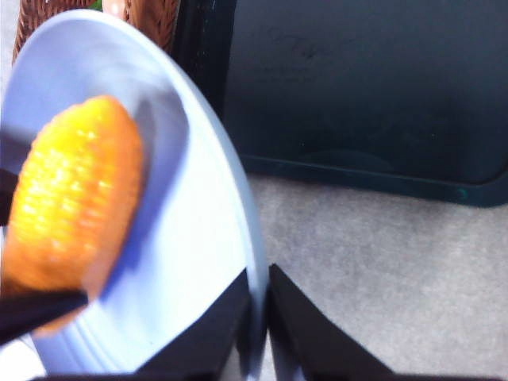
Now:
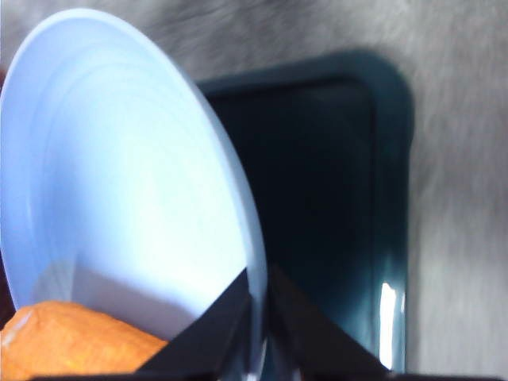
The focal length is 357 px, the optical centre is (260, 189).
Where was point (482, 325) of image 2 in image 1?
out of view
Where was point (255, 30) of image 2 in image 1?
out of view
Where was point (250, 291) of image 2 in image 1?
on the gripper
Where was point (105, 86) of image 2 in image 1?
out of view
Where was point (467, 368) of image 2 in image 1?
out of view
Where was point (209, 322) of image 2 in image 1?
on the gripper
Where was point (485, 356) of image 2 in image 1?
out of view
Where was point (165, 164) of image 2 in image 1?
out of view
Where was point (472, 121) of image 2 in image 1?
out of view
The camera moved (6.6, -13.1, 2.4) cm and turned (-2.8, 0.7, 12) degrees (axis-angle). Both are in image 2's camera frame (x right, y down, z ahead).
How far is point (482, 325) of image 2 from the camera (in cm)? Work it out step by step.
Match in image 1: out of view, so can't triangulate
Depth ~ 12.9 cm
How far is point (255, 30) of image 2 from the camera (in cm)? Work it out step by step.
Match in image 1: out of view, so can't triangulate
Depth ~ 17.4 cm
